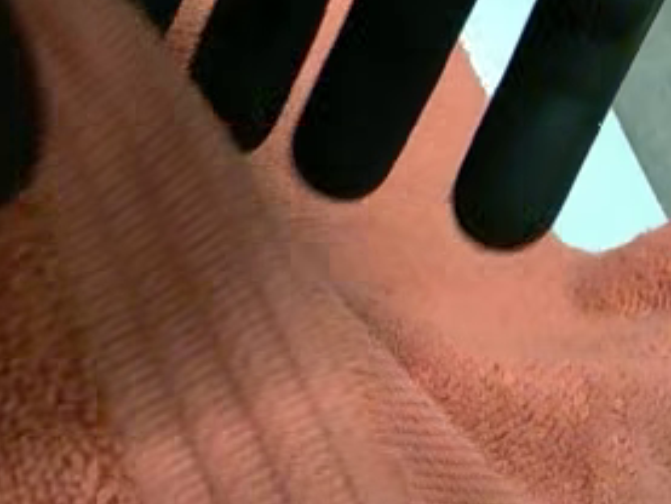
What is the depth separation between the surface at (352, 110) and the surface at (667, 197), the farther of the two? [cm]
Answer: About 37.2 cm.
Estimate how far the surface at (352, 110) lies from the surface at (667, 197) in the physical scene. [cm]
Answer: About 40.6 cm.
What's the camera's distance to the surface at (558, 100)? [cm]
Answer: About 12.1 cm.
